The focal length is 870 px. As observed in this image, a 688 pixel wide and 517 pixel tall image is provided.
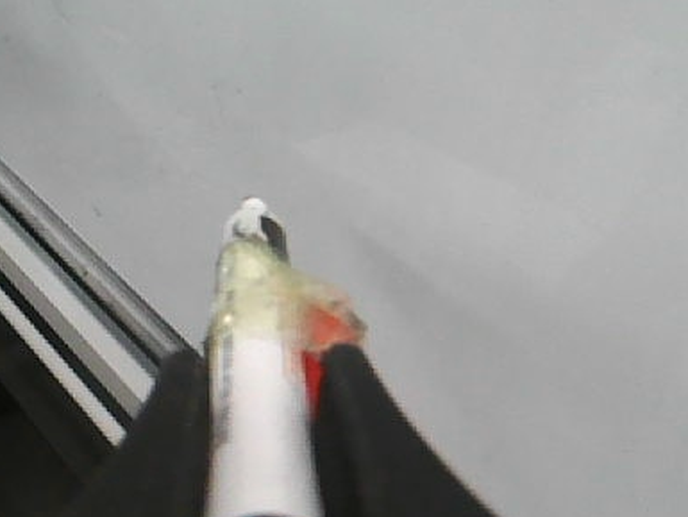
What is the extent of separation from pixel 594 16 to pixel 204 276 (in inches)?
8.03

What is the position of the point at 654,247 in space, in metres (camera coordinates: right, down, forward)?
(0.075, -0.003, 0.222)

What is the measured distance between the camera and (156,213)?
37.7 cm

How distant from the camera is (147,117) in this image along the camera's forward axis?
1.173ft

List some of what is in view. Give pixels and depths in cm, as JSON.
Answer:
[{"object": "white marker", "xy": [263, 392], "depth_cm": 10.6}, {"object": "whiteboard", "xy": [495, 38], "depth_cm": 23.2}]

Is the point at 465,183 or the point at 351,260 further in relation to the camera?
the point at 351,260

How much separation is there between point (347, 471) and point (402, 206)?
192 millimetres

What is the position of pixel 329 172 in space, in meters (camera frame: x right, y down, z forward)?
(-0.005, -0.029, 0.293)

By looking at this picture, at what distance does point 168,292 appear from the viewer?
391 millimetres

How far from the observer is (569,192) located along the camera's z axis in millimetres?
233

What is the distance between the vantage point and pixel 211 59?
0.317 metres

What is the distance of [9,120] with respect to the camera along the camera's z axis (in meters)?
0.452

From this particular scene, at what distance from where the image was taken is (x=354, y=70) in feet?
0.887

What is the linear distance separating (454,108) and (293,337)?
0.144 m

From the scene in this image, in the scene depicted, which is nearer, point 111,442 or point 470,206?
point 470,206

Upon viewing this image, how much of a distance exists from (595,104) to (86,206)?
27.7 centimetres

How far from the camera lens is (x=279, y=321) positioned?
0.404ft

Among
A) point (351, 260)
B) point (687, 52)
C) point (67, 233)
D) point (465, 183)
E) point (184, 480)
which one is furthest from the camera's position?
point (67, 233)
